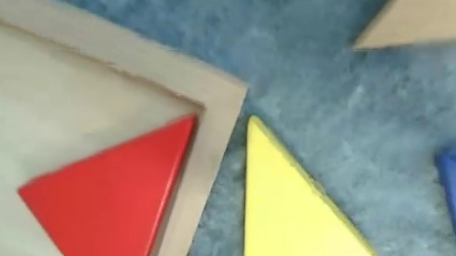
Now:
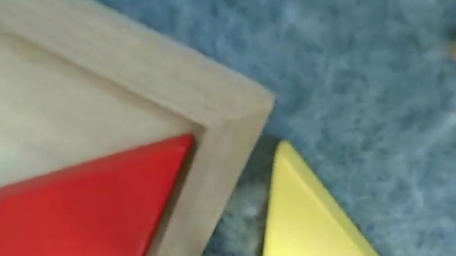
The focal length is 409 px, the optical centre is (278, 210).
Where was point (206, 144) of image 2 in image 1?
[205, 120]
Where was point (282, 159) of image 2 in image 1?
[255, 129]
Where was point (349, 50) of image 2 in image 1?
[291, 52]
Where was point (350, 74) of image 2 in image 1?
[294, 67]
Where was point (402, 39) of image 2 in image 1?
[322, 43]
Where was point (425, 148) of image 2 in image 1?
[348, 113]
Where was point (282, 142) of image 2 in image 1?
[253, 117]
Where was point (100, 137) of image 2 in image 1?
[131, 123]
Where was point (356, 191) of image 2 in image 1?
[307, 148]
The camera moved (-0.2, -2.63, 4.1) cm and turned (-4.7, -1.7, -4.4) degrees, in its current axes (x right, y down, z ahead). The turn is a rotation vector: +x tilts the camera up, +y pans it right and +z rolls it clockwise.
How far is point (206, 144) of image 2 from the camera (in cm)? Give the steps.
In image 1: (205, 120)
Lens distortion: small
With the camera's turn undone = (205, 120) rotated by (4.7, 1.7, 4.4) degrees = (225, 80)
Parallax in y = 80 - 144 = -64 px
Pixels from centre = 80 - 210 = -130 px
Depth = (focal length * move down - pixels from centre * move ahead) / parallax = (409 * (-2.63) - (-130) * 4.1) / (-64) = (-1075.67 - (-533)) / (-64) = -542.67 / (-64) = 8.5 cm
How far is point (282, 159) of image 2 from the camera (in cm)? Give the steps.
In image 1: (255, 129)
Lens distortion: small
With the camera's turn undone = (255, 129) rotated by (4.7, 1.7, 4.4) degrees = (275, 93)
Parallax in y = 93 - 159 = -66 px
Pixels from centre = 93 - 210 = -117 px
Depth = (focal length * move down - pixels from centre * move ahead) / parallax = (409 * (-2.63) - (-117) * 4.1) / (-66) = (-1075.67 - (-479.7)) / (-66) = -595.97 / (-66) = 9.0 cm
